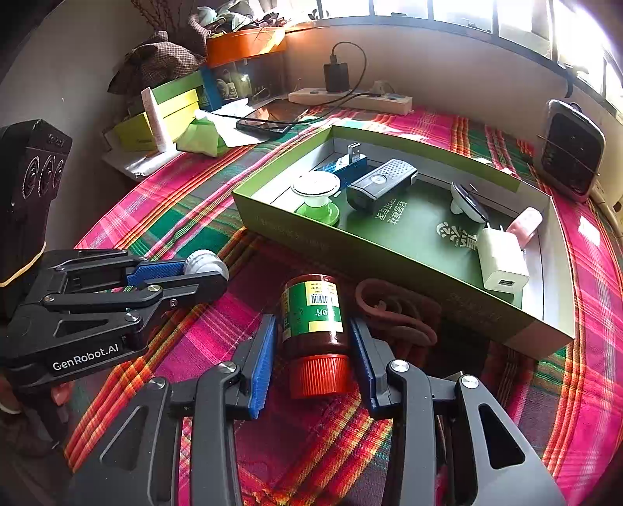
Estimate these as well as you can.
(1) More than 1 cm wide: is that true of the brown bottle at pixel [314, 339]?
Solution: Yes
